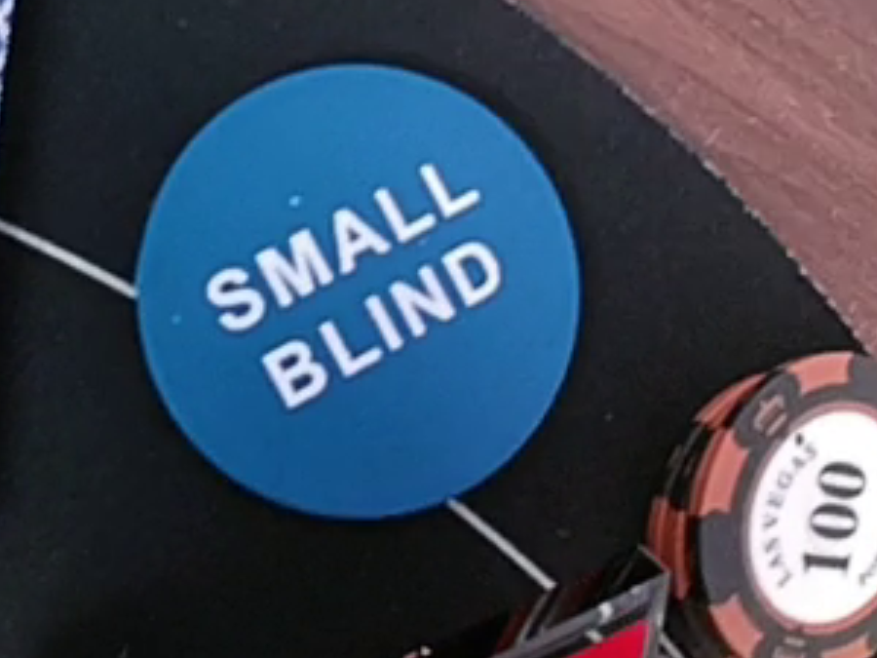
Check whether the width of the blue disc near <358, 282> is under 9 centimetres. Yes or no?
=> Yes.
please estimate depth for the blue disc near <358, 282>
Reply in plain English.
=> The camera is 10.4 centimetres from the blue disc near <358, 282>.
